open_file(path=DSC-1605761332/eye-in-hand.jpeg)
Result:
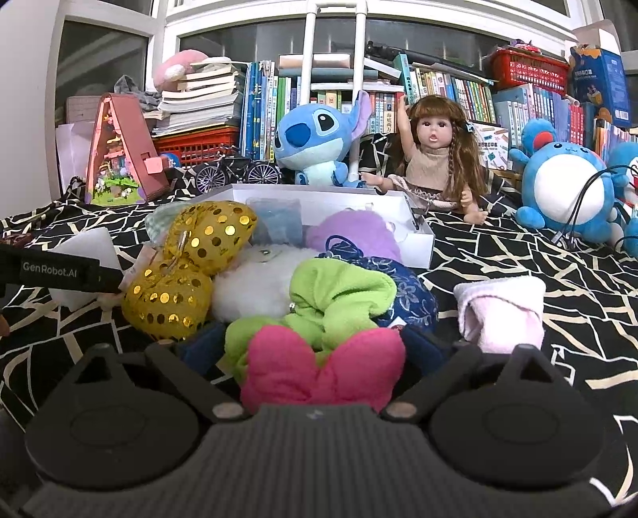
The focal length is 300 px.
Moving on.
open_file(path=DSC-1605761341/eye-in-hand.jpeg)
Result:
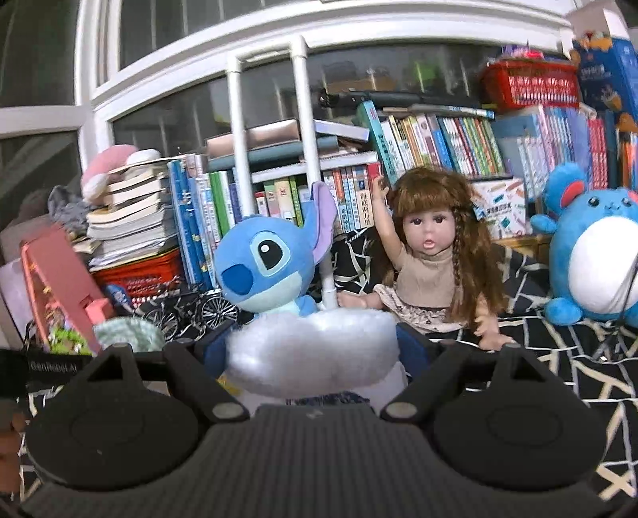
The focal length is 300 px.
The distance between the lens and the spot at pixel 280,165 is 47.1 centimeters.
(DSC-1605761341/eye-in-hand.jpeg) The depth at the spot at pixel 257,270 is 35.2 centimeters.
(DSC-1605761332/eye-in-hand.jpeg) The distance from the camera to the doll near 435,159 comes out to 49.6 centimeters.
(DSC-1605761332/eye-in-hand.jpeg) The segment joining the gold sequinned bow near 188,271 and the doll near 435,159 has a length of 47.7 centimeters.
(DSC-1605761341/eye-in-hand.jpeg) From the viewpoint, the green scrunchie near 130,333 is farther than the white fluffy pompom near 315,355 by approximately 10.3 centimeters.
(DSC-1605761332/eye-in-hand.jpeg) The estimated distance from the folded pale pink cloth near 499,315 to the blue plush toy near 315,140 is 41.8 centimeters.
